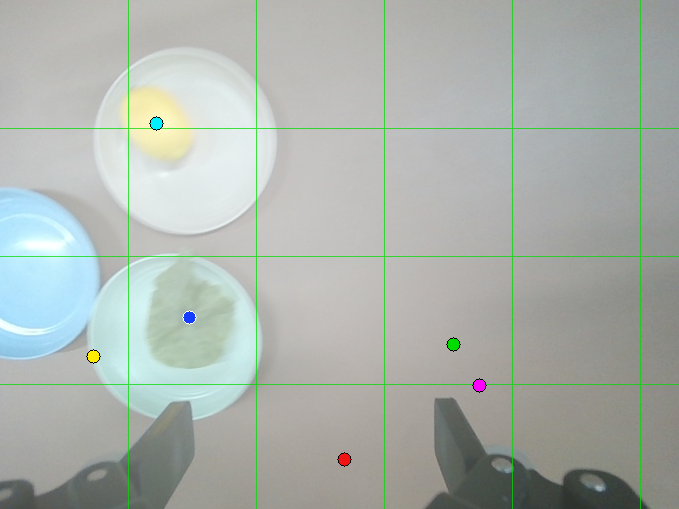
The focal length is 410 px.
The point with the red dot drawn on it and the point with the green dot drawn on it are 19.7cm apart.
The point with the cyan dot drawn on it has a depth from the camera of 40.3cm.
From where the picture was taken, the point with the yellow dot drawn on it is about 45.5cm away.
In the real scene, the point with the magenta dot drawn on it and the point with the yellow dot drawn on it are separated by 44.5cm, point to point.
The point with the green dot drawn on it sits 48.5cm from the camera.
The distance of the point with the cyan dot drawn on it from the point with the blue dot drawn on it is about 21.0cm.
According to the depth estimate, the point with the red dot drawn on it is 50.4cm from the camera.
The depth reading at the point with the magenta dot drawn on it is 48.9cm.
